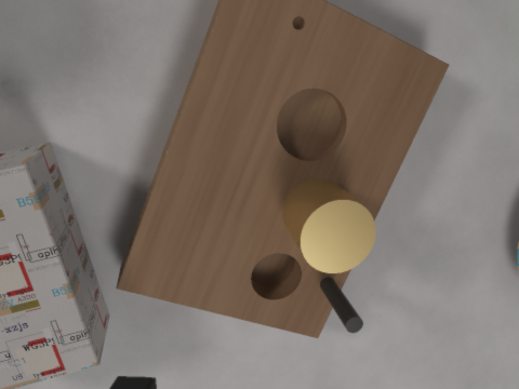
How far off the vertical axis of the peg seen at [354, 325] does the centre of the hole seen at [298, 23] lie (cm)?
16.2 centimeters
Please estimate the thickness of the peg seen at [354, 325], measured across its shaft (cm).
1.0 centimeters
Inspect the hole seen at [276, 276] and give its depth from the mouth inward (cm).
1.8 centimeters
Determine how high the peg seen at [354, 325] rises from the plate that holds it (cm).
4.8 centimeters
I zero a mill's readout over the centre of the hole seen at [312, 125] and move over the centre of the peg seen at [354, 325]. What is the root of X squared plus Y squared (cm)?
10.6 centimeters
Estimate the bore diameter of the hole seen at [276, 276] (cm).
3.3 centimeters
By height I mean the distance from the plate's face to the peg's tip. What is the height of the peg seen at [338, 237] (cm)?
4.1 centimeters
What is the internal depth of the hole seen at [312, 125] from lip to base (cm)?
0.9 centimeters
